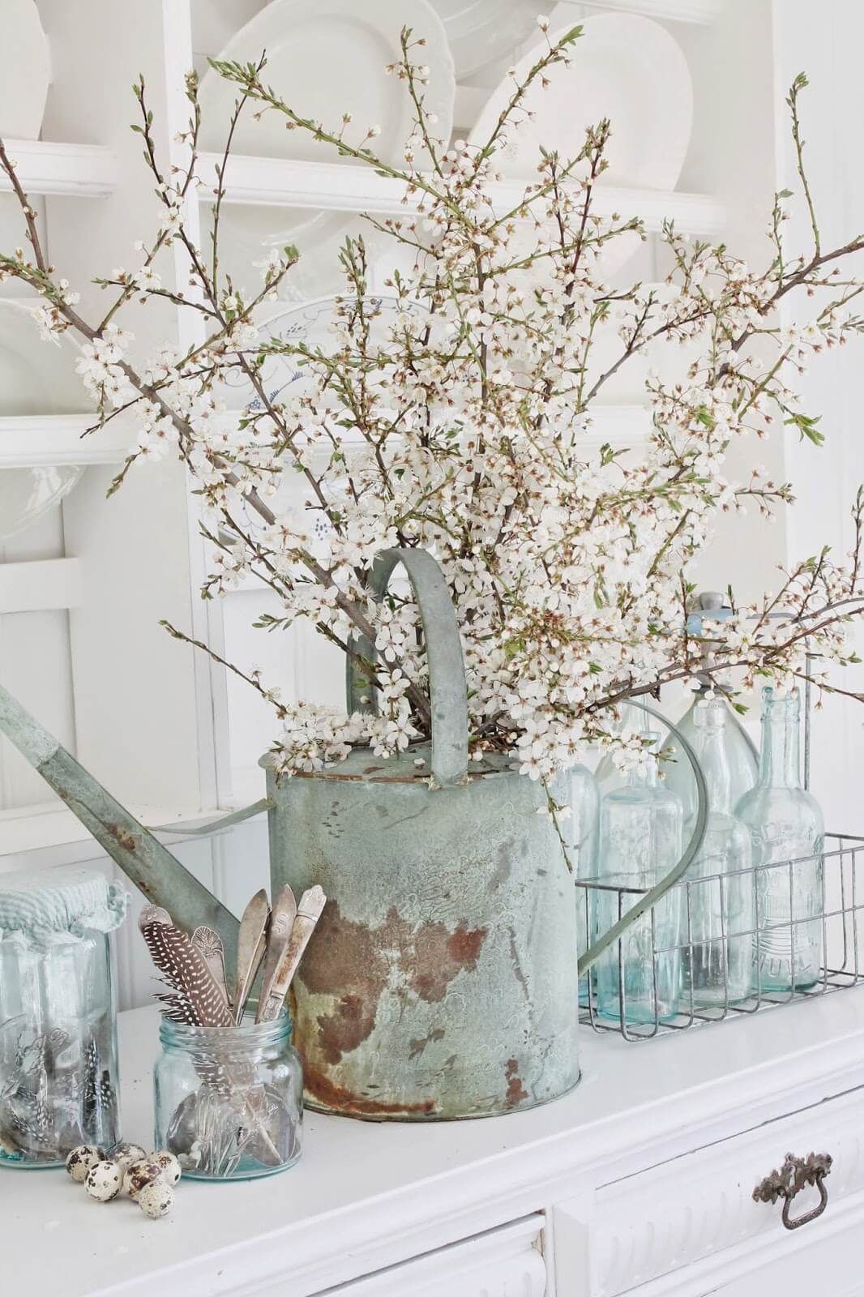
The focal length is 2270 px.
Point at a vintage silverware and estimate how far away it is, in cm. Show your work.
Location: (276, 942)
Endpoints: (258, 1021), (288, 885)
Span in pixels = sqrt((288 - 258)^2 + (1021 - 885)^2) = 139 px
True span ≈ 9.8 cm
Depth = focal length * true span / span in pixels = 2270 * 9.8 / 139 = 160.0 cm
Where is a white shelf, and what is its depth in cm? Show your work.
Location: (389, 192)
Endpoints: (203, 177), (724, 211)
Span in pixels = sqrt((724 - 203)^2 + (211 - 177)^2) = 522 px
True span ≈ 46.6 cm
Depth = focal length * true span / span in pixels = 2270 * 46.6 / 522 = 202.6 cm
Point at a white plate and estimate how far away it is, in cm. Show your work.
Location: (597, 91)
Endpoints: (470, 138), (690, 83)
Span in pixels = sqrt((690 - 470)^2 + (138 - 83)^2) = 227 px
True span ≈ 23.1 cm
Depth = focal length * true span / span in pixels = 2270 * 23.1 / 227 = 231.0 cm
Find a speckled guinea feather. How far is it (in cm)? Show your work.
Location: (186, 978)
Endpoints: (153, 924), (214, 1026)
Span in pixels = sqrt((214 - 153)^2 + (1026 - 924)^2) = 119 px
True span ≈ 8.1 cm
Depth = focal length * true span / span in pixels = 2270 * 8.1 / 119 = 154.5 cm
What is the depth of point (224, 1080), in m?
1.542
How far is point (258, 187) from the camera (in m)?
1.972
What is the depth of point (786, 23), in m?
2.322
